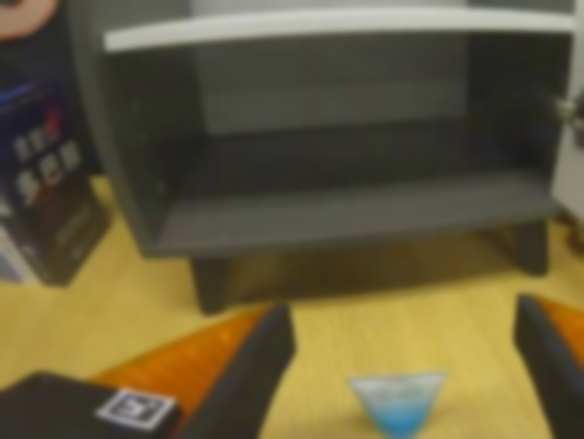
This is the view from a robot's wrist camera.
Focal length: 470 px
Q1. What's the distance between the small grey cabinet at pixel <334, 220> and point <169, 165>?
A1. about 18.9 cm

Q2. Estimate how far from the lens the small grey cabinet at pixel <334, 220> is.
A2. about 43.2 cm

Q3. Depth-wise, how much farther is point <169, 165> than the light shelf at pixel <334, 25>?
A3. about 16.0 cm

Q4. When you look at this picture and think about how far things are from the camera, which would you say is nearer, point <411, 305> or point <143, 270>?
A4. point <411, 305>

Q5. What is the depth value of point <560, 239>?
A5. about 51.5 cm

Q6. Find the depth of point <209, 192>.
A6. about 49.7 cm

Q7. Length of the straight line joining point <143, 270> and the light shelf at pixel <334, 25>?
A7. about 39.7 cm

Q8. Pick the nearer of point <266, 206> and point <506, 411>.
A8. point <506, 411>

